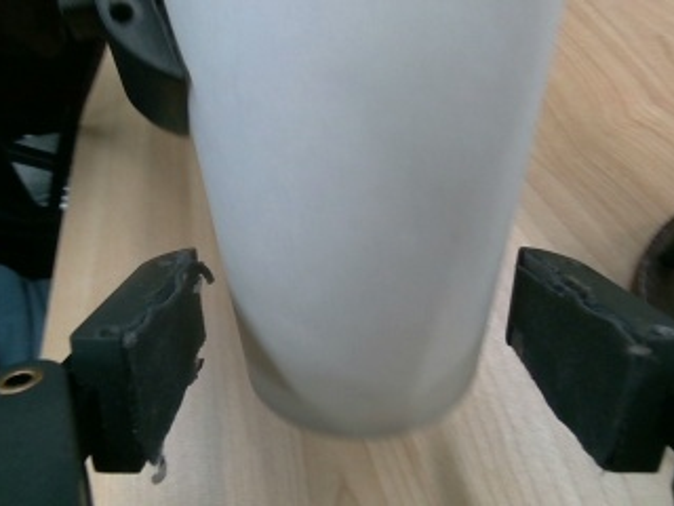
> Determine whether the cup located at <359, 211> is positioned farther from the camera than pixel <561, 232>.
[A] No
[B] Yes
A
